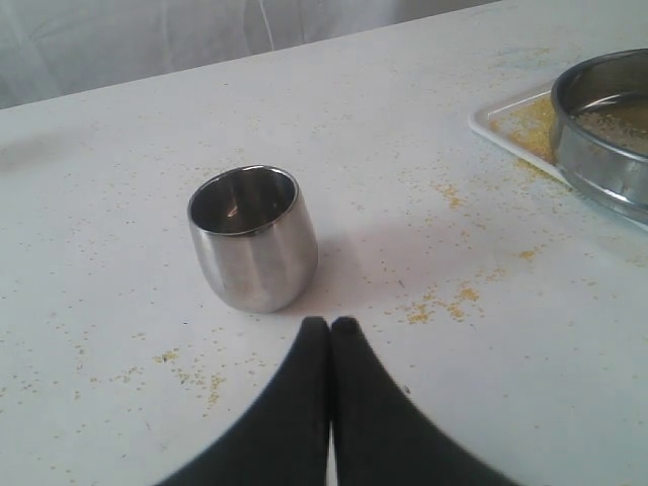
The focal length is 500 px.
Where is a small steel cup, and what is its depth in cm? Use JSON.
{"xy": [253, 235], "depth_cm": 26.9}
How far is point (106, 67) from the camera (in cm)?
74.0
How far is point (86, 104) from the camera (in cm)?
63.2
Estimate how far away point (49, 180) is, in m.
0.49
